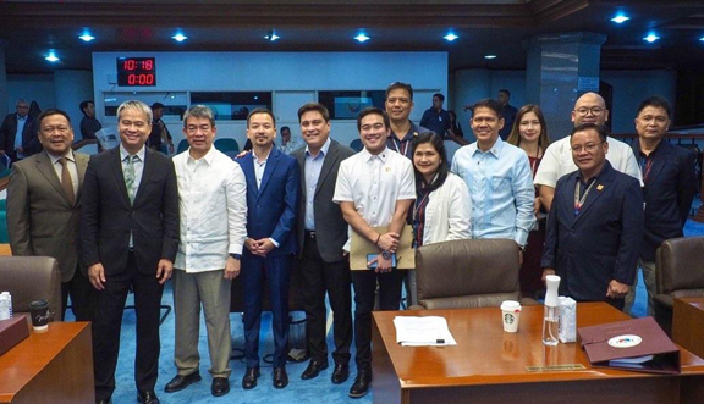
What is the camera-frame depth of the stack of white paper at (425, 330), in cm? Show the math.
Opposite edges: (395, 330), (450, 331)
Actual size parallel to the image plane ≈ 20.2 cm
Size in pixels = sqrt((450 - 395)^2 + (331 - 330)^2) = 55 px
Focal length ≈ 590 px
Distance = focal length * actual size / size in pixels = 590 * 20.2 / 55 = 216.7 cm
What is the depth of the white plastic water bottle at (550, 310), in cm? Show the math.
Opposite edges: (551, 274), (550, 346)
Actual size parallel to the image plane ≈ 26.0 cm
Size in pixels = sqrt((551 - 550)^2 + (346 - 274)^2) = 72 px
Distance = focal length * actual size / size in pixels = 590 * 26.0 / 72 = 213.1 cm
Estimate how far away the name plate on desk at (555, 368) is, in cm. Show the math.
Opposite edges: (525, 368), (585, 367)
Actual size parallel to the image plane ≈ 19.0 cm
Size in pixels = sqrt((585 - 525)^2 + (368 - 367)^2) = 60 px
Distance = focal length * actual size / size in pixels = 590 * 19.0 / 60 = 186.8 cm
